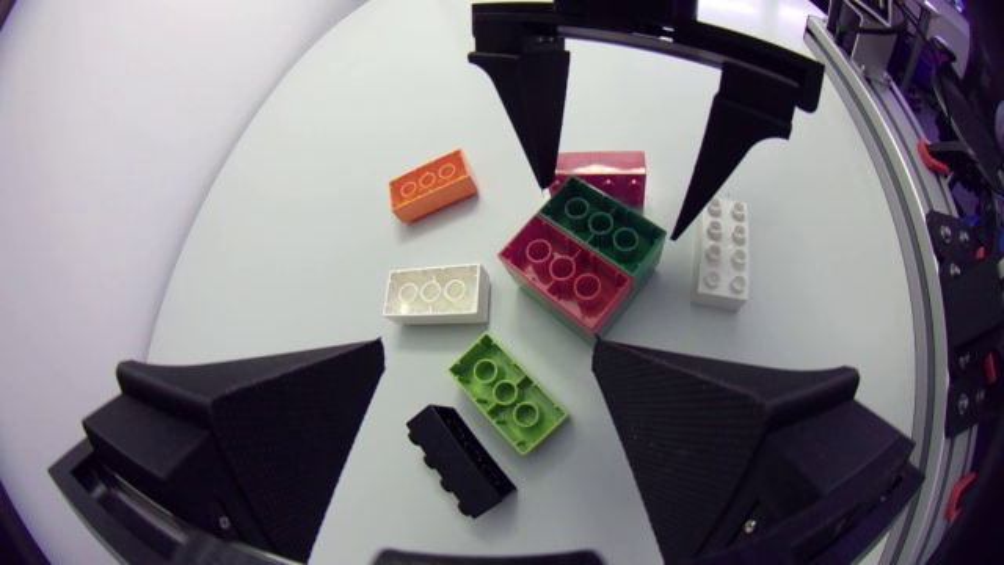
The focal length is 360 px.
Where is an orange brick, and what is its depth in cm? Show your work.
Position in the image: (432, 182)
Edges: (389, 204), (468, 170)
Size in the image = sqrt((468 - 389)^2 + (204 - 170)^2) = 86 px
Physical size: about 6.5 cm
Distance from the camera = focal length * physical size / size in the image = 360 * 6.5 / 86 = 27.2 cm
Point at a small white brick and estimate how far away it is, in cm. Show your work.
Position in the image: (436, 294)
Edges: (436, 267), (436, 324)
Size in the image = 324 - 267 = 57 px
Physical size: about 3.6 cm
Distance from the camera = focal length * physical size / size in the image = 360 * 3.6 / 57 = 22.7 cm
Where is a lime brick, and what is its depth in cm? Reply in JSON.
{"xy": [505, 394], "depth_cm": 17.8}
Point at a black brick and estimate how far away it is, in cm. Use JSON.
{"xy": [458, 460], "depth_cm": 15.4}
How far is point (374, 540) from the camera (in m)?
0.168
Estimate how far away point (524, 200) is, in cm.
24.7
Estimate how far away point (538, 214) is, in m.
0.187
